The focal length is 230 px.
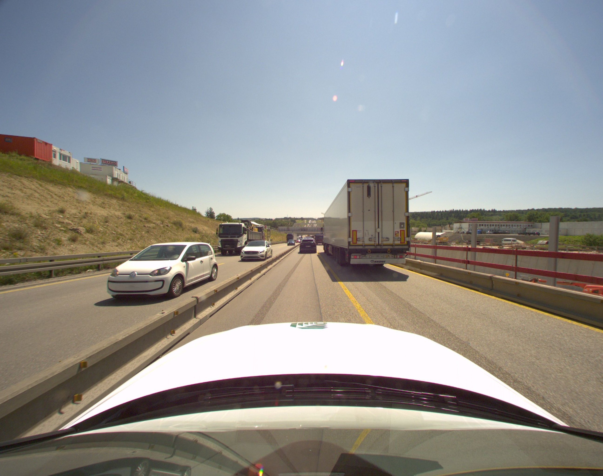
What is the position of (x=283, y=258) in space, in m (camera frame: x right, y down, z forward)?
(-1.65, 1.59, 17.03)

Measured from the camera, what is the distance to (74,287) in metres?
7.38

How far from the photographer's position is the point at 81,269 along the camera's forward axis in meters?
10.5

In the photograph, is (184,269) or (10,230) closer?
(184,269)

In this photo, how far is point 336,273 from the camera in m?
9.57

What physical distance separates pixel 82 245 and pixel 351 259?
17.5 meters

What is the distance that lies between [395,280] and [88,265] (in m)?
13.1

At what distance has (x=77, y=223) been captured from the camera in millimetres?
16866

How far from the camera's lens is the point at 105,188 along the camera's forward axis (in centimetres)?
2641

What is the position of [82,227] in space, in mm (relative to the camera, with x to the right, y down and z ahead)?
(-16431, -645, 16642)

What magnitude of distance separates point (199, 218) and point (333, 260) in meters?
36.9

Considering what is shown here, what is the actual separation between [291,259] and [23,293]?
1244 centimetres

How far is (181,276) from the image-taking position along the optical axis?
247 inches

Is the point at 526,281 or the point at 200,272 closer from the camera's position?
the point at 526,281

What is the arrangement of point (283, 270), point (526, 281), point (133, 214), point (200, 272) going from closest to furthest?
point (526, 281), point (200, 272), point (283, 270), point (133, 214)

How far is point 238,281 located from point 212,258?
236 centimetres

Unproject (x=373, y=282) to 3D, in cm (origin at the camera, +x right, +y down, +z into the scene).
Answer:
(244, 164, 816)

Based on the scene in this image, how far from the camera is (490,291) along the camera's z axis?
5.98 meters

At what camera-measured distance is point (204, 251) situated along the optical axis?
802 cm

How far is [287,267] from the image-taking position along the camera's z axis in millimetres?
12005

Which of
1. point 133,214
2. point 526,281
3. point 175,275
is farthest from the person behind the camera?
point 133,214

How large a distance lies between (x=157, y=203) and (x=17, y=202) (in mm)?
20551

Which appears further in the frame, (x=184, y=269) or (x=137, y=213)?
(x=137, y=213)
